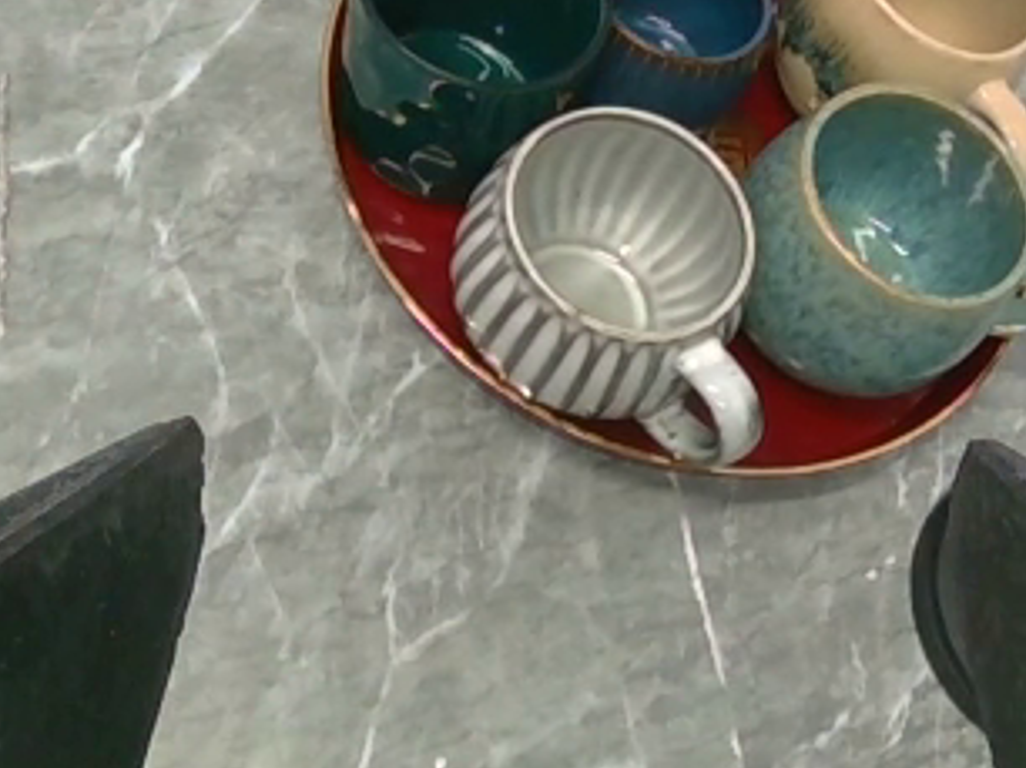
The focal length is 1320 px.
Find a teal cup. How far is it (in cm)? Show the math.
Pixel: (893, 212)
Edge pixels: (845, 95), (945, 366)
Apparent size = sqrt((945 - 845)^2 + (366 - 95)^2) = 289 px
Actual size ≈ 10.3 cm
Depth = focal length * actual size / apparent size = 1320 * 10.3 / 289 = 47.0 cm
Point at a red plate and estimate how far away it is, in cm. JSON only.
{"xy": [819, 430], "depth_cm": 49.4}
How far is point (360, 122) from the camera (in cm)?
47.3
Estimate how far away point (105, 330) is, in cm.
44.4
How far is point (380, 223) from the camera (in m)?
0.482
